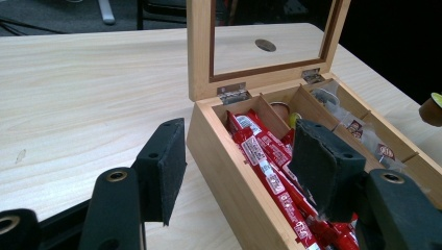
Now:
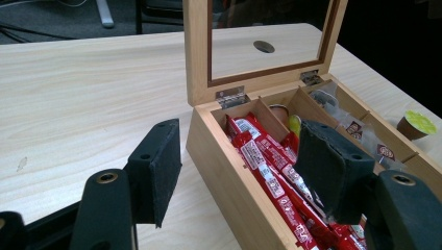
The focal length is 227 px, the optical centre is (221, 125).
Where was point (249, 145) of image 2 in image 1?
[250, 141]
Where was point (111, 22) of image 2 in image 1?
[111, 18]
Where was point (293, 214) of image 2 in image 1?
[293, 210]
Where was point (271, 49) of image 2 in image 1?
[272, 48]
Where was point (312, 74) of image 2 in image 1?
[313, 73]
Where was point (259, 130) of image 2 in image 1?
[260, 127]
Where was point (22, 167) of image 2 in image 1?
[21, 159]
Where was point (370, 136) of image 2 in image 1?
[370, 136]
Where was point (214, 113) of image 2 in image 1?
[215, 108]
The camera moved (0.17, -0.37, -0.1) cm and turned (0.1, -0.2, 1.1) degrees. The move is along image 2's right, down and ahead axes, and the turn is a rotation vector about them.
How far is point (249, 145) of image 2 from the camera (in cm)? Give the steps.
In image 1: (250, 141)
Lens distortion: small
With the camera's turn undone = (250, 141) rotated by (-0.1, 0.2, -1.1) degrees = (251, 141)
Shift in y = 141 - 145 = -4 px, too small to triangulate
Depth ≈ 20.8 cm
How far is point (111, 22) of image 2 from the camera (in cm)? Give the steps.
In image 1: (111, 18)
Lens distortion: small
With the camera's turn undone = (111, 18) rotated by (-0.1, 0.2, -1.1) degrees = (110, 21)
Shift in x = 110 - 111 = -1 px, too small to triangulate
Depth ≈ 147.6 cm
